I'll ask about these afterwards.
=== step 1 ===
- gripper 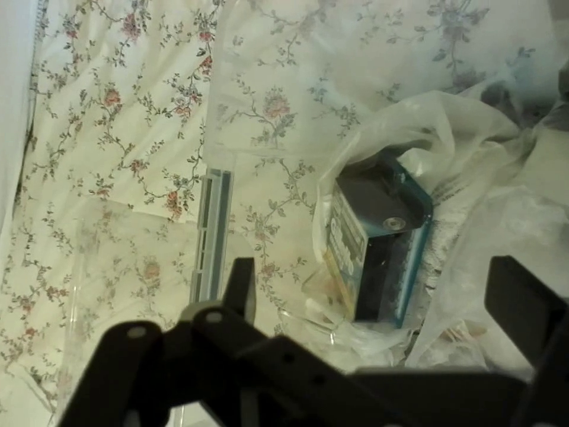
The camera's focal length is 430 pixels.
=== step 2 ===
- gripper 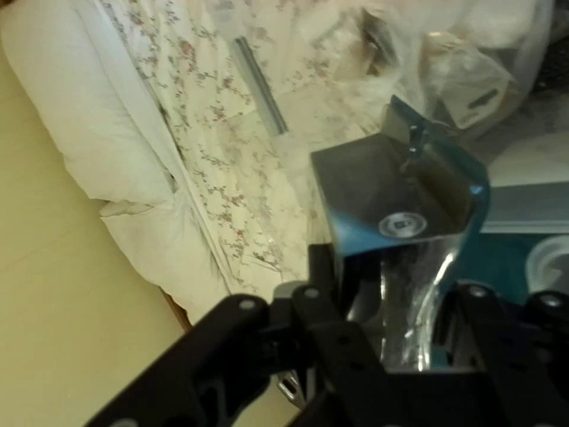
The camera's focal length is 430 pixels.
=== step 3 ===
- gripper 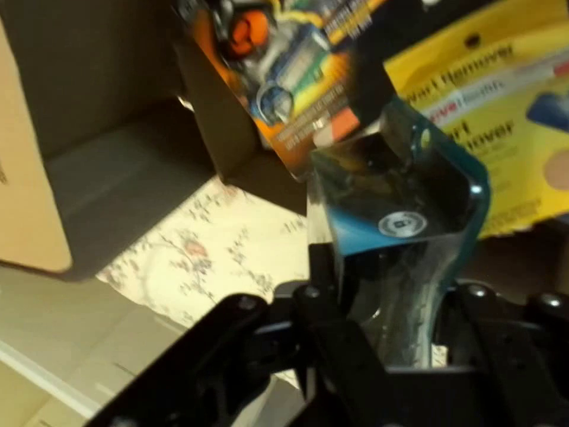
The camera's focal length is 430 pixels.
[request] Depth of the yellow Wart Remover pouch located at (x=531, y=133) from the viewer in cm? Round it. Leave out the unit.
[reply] 20
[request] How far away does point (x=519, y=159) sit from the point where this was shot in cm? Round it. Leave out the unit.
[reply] 21
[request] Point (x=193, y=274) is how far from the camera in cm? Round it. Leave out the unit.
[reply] 56
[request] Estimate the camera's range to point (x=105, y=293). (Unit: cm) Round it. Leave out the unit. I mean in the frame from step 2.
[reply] 168
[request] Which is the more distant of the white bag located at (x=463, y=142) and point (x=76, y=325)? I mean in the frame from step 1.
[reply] point (x=76, y=325)
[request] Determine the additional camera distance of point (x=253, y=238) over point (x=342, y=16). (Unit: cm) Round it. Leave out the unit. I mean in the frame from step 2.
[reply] 73
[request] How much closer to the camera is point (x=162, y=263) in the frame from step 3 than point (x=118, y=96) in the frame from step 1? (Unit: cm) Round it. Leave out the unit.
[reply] 15
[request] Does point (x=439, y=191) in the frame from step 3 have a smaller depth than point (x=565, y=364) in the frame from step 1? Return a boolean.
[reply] false
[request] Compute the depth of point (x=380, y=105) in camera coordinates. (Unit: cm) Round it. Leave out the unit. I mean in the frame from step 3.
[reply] 24
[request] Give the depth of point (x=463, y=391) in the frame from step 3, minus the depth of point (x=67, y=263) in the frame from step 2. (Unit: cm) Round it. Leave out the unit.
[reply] -150
